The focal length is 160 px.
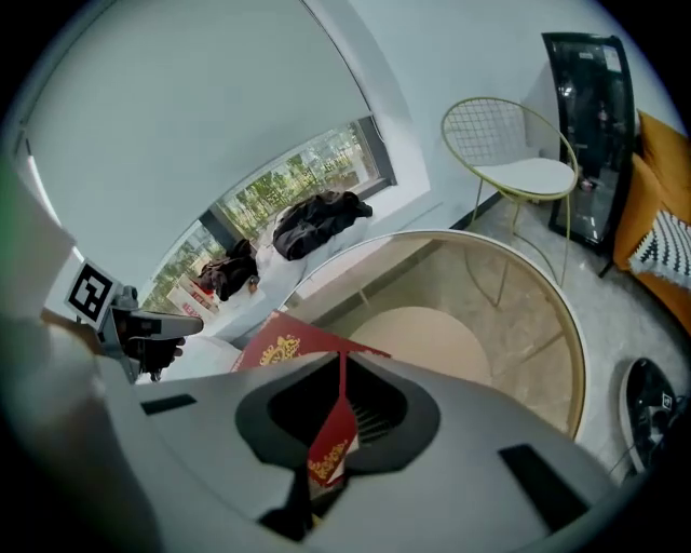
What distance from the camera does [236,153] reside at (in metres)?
0.488

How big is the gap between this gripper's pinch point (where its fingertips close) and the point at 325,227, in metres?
0.526

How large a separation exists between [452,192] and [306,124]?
0.779 m

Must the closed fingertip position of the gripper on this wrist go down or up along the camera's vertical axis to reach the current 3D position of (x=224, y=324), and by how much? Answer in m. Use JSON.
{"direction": "down", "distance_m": 0.181}

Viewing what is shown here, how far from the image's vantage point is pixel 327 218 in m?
0.599

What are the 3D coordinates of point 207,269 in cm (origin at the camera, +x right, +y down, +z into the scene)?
(-66.4, -2.3, 66.4)

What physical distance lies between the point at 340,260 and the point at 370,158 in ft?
2.538

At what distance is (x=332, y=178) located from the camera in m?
1.004

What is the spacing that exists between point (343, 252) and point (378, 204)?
442 mm

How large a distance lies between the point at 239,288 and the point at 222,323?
0.638 feet

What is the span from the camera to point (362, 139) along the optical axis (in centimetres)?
78.1

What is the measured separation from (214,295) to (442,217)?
1.286 meters

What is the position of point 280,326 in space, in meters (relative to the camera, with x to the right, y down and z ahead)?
(-0.120, 0.100, 0.289)

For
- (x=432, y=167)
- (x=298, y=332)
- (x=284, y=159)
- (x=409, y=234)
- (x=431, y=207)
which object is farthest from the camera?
(x=284, y=159)

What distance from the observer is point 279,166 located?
843mm

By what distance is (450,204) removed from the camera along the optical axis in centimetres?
75.0

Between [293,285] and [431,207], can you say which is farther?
[431,207]

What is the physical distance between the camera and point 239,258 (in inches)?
25.82

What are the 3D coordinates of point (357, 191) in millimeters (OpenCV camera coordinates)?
(84, -480, 886)

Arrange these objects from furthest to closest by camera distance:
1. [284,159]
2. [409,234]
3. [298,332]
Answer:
[284,159] → [409,234] → [298,332]

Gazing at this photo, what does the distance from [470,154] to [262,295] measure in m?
1.226

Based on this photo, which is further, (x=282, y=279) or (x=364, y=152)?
(x=364, y=152)

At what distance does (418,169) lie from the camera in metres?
0.640

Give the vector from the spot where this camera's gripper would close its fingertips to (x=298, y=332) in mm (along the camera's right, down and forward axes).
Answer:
(-68, 44, 153)

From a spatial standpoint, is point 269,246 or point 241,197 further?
point 241,197

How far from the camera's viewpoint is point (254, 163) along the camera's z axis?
0.534 meters

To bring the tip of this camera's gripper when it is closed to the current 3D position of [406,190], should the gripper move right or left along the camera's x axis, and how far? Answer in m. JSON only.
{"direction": "right", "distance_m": 0.329}
